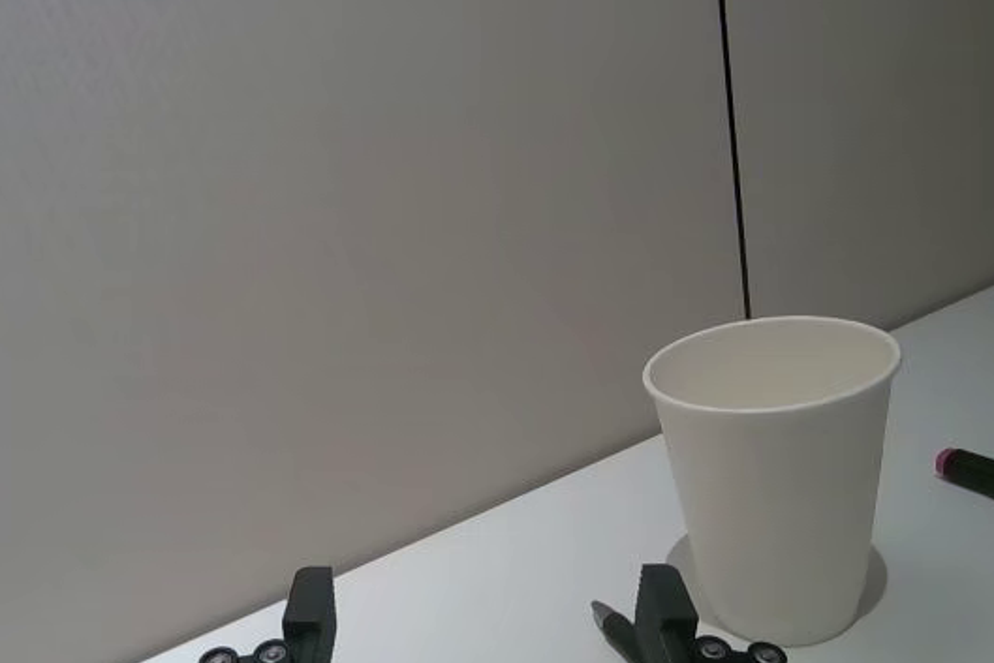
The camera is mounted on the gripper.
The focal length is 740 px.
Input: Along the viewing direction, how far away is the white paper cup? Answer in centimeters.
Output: roughly 24.0cm
